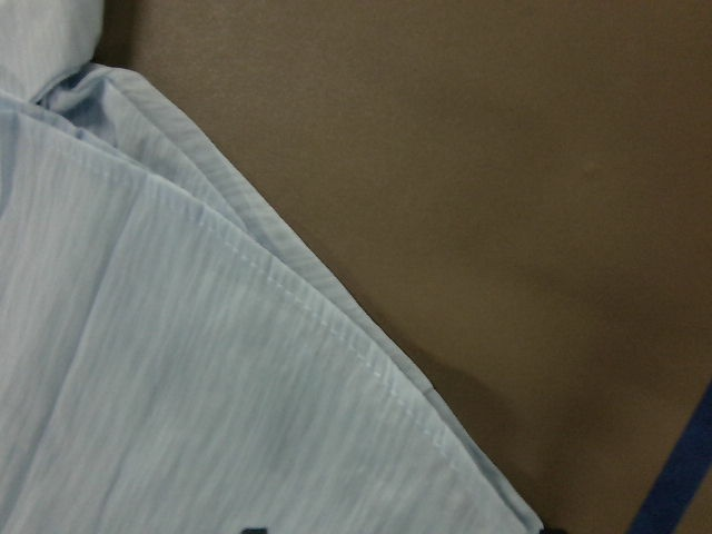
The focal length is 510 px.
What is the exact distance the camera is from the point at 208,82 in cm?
17.5

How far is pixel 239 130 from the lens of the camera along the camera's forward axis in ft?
0.565

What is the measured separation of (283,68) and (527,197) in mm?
89

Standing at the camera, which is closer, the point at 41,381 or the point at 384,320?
the point at 384,320

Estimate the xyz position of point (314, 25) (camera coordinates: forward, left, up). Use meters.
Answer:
(0.168, 0.014, 0.079)

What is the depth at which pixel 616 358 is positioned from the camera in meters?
0.144

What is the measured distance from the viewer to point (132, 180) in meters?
0.174

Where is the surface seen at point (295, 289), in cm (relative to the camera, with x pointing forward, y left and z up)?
(16.4, 2.0, -0.8)

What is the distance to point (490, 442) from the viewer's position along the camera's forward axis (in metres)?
0.150

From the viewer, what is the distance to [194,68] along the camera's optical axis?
177 millimetres

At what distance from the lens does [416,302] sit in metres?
0.157

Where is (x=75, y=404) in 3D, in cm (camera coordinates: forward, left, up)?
(17.8, 9.8, -4.8)

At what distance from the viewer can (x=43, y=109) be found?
18.5 cm

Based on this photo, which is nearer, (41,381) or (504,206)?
(504,206)

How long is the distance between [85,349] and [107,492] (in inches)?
1.92

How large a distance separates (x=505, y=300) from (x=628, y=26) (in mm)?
87

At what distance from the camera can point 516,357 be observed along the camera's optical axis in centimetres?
15.0

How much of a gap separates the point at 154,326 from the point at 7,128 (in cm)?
9.6

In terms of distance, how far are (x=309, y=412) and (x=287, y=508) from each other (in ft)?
0.101

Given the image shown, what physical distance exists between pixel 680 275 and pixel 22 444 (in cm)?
22.0

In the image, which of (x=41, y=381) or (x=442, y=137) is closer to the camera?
(x=442, y=137)
